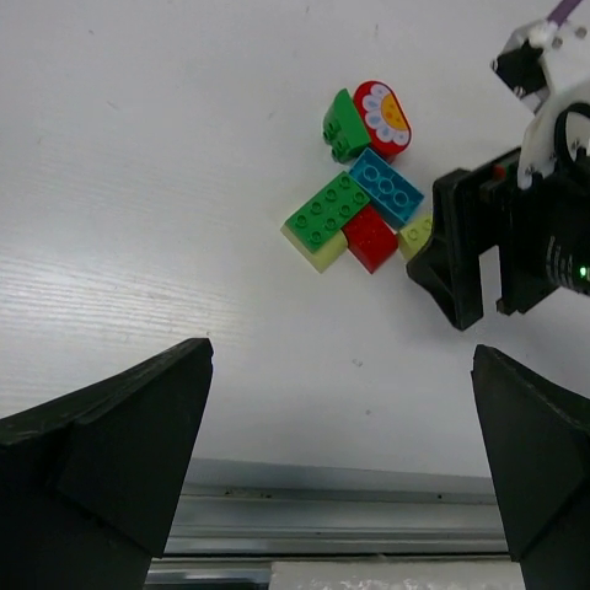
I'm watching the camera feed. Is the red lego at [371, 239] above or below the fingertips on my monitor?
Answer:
above
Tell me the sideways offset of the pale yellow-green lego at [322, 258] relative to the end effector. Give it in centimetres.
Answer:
left by 2.4 cm
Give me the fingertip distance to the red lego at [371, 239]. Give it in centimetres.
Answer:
about 24.3 cm
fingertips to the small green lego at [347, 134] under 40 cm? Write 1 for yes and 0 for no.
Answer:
1
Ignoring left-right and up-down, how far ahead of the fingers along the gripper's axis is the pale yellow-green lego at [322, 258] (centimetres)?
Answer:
about 18.1 cm
